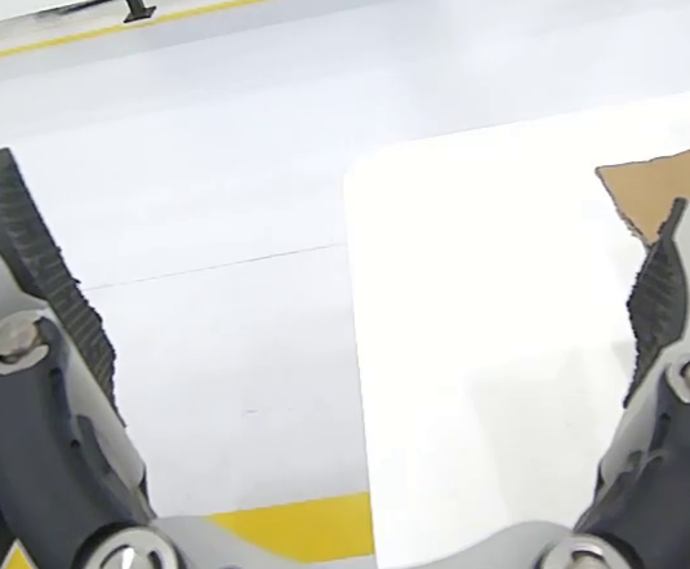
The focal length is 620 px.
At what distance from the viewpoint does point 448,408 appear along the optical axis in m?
0.367

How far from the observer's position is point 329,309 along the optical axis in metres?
1.350

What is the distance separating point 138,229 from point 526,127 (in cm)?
131.5

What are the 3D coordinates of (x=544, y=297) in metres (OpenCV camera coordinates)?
(0.131, 0.008, 0.409)

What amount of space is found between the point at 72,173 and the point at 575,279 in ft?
5.918

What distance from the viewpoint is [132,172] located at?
182.4 centimetres

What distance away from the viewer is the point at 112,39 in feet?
8.458

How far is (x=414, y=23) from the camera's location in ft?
7.255

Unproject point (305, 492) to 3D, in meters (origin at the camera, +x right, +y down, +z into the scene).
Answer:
(-0.066, 0.343, 1.104)

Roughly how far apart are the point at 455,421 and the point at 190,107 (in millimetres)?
1903

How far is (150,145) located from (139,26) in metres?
1.058

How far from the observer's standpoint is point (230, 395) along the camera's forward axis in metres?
1.247

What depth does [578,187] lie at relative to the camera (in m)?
0.472

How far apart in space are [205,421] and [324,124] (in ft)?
3.185

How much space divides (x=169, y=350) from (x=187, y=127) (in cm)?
88.9

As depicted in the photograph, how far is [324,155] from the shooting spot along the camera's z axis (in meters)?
1.724

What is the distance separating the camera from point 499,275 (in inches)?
16.86

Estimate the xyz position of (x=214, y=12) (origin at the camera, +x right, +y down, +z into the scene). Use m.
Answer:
(-0.584, -1.201, 2.601)
